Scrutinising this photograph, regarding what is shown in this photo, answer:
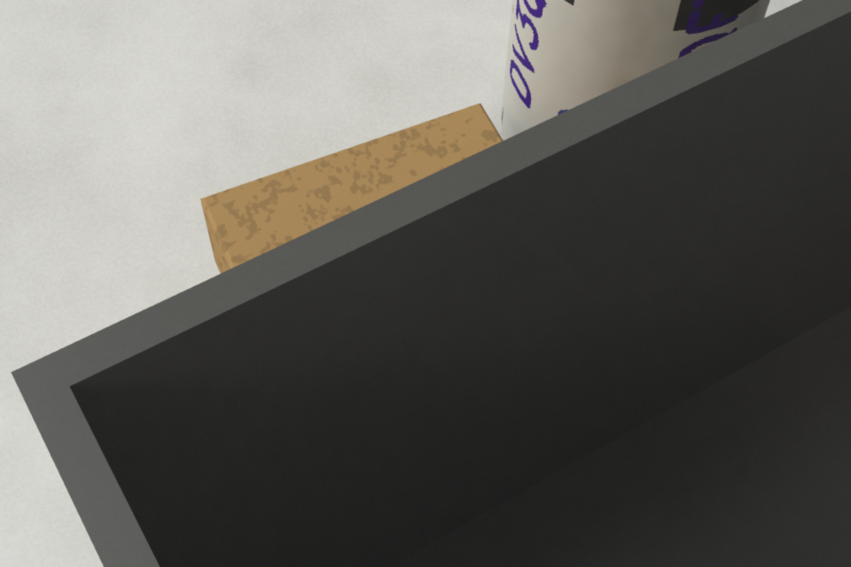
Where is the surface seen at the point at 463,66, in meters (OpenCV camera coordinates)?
(0.010, -0.055, 0.325)

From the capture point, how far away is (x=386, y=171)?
27.5cm

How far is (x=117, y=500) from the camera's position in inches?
5.32

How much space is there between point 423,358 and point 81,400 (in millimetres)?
56

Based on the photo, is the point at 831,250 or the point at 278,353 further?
the point at 831,250

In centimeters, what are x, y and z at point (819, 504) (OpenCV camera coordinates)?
(8.0, 4.5, 26.1)

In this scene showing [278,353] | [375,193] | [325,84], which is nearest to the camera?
[278,353]

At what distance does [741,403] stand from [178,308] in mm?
159

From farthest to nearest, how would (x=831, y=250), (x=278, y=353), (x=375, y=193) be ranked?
(x=375, y=193), (x=831, y=250), (x=278, y=353)

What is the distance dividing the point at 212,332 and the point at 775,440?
0.156 meters

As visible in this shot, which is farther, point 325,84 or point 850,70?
point 325,84

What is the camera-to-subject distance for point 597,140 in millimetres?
163

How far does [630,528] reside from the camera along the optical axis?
257 millimetres

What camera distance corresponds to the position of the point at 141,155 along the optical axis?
30.9 cm

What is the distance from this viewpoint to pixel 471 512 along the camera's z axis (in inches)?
9.99

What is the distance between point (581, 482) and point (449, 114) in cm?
8.5

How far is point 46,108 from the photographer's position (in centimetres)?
31.6

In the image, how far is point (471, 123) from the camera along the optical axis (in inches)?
11.11

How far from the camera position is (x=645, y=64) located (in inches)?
9.90

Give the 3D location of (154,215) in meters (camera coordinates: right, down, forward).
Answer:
(-0.064, -0.016, 0.300)

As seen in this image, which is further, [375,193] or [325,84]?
[325,84]

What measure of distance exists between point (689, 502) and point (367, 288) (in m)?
0.125

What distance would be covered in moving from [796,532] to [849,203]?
0.069 m
